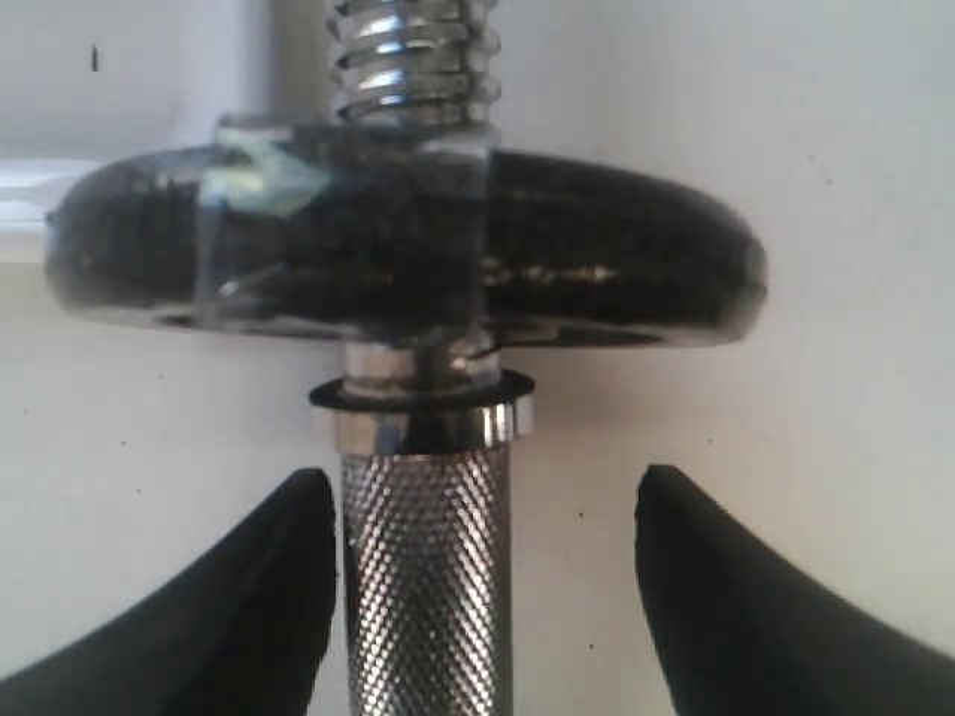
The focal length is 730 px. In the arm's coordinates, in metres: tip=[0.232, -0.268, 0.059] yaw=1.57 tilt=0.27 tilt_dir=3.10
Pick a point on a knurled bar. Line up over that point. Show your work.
Knurled bar: pixel (426, 582)
Where the gripper would land: (485, 520)
Error right in the picture ≈ -0.008 m
Error up in the picture ≈ 0.000 m
Picture right, in the arm's axes = (cos(yaw), sin(yaw)) = (cos(1.57), sin(1.57)) = (0.001, 1.000)
Picture up, in the arm's axes = (-sin(yaw), cos(yaw)) = (-1.000, 0.001)
Move = error right × picture right + error up × picture up = -0.008 × (0.001, 1.000) + 0.000 × (-1.000, 0.001) = (0.000, -0.008) m
Target = tip + move = (0.232, -0.268) + (0.000, -0.008) = (0.232, -0.276) m
Length of the move = √(0.000² + (-0.008)²) = 0.008 m
Already lined up (within 0.02 m)? 0.008 < 0.02, so yes
